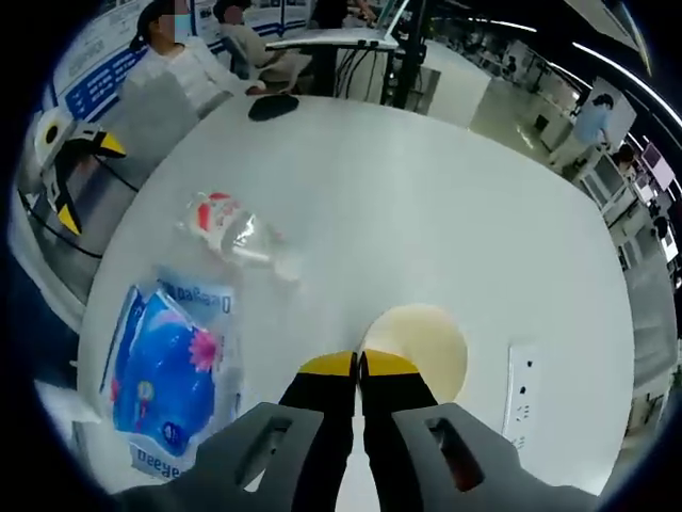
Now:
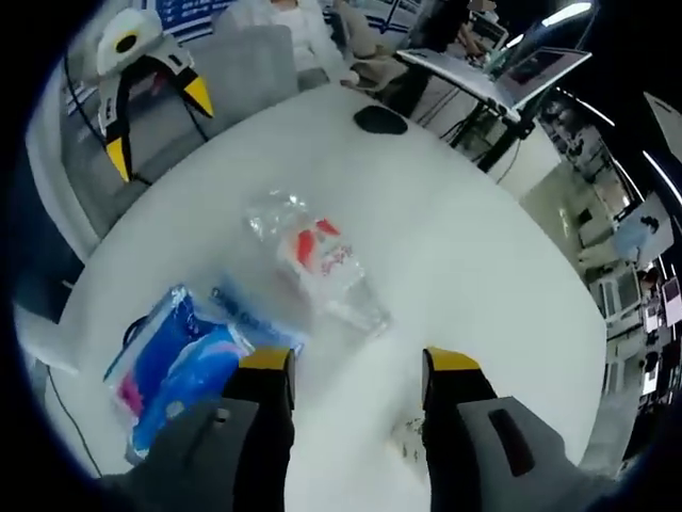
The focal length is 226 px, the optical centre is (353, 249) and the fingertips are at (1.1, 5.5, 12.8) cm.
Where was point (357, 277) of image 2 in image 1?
[256, 224]
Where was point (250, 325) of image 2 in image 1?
[187, 298]
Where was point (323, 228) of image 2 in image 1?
[215, 198]
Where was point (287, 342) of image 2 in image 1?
[218, 302]
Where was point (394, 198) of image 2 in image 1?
[294, 159]
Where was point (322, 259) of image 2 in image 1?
[215, 218]
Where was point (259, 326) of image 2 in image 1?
[192, 296]
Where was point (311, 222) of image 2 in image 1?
[206, 197]
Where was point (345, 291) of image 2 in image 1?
[247, 237]
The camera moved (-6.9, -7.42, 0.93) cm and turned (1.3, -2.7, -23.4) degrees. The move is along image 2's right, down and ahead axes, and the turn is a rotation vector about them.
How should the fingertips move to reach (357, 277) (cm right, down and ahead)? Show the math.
Match in image 1: (256, 224)
Lens distortion: too large to triangulate
Depth by eye ≈ 17.3 cm
Right of the camera = (x − centre x) × depth / focal length = (357 − 353) × 17.3 / 226 = 0.3 cm
Down from the camera = (y − centre y) × depth / focal length = (277 − 249) × 17.3 / 226 = 2.1 cm
Offset = (right, down, depth) − fingertips = (0.3, 2.1, 17.3) − (1.1, 5.5, 12.8) = (-0.8, -3.4, 4.5) cm
Would closing now pinch that exact spot? no
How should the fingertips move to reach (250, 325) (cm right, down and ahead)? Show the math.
Match in image 1: (187, 298)
Lens distortion: too large to triangulate
Depth by eye ≈ 15.7 cm
Right of the camera ≈ -8.0 cm
Down from the camera ≈ 6.0 cm
Offset = (right, down, depth) − fingertips = (-8.0, 6.0, 15.7) − (1.1, 5.5, 12.8) = (-9.1, 0.5, 2.9) cm
Would closing now pinch that exact spot? no
